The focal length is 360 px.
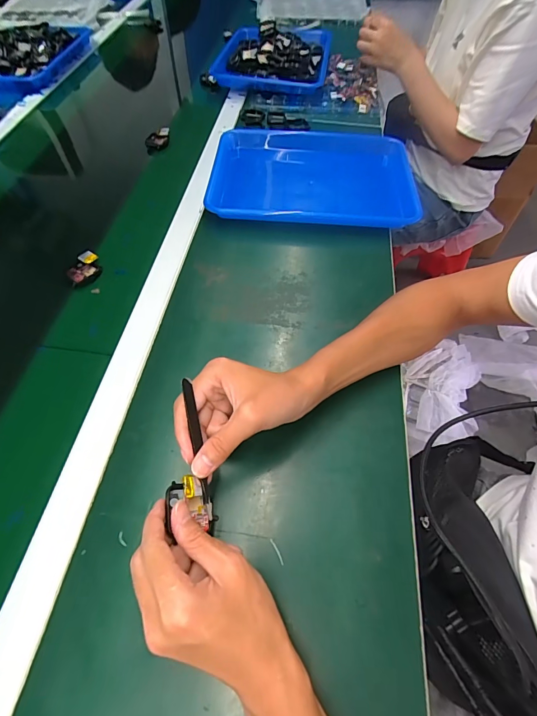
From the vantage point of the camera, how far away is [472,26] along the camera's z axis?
0.687m

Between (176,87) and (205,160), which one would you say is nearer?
(205,160)

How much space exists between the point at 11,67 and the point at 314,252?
837mm

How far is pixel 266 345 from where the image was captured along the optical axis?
438 mm

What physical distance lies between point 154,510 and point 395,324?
0.295 m

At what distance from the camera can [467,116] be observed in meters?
0.716

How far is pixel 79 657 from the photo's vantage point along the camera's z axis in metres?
0.281

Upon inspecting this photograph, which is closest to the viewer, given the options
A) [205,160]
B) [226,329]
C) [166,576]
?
[166,576]

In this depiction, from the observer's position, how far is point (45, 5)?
3.271 feet

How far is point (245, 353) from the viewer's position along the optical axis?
0.431m

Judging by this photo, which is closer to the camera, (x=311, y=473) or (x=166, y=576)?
(x=166, y=576)

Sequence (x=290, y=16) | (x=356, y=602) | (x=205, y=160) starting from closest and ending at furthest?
1. (x=356, y=602)
2. (x=205, y=160)
3. (x=290, y=16)

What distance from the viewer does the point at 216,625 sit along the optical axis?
230 millimetres

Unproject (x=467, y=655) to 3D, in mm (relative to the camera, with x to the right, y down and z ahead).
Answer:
(179, 267, 323)

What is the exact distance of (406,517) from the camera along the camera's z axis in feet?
1.101

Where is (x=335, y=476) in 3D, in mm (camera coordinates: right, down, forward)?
(66, 116, 354)

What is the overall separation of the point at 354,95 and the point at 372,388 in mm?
710

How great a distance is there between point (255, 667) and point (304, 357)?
288 millimetres

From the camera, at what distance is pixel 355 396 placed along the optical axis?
1.317ft

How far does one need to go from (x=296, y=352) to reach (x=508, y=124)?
75.1 cm

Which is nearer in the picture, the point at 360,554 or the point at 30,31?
the point at 360,554

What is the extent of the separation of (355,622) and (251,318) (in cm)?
32.8

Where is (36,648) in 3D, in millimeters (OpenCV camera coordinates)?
(-183, 229, 284)
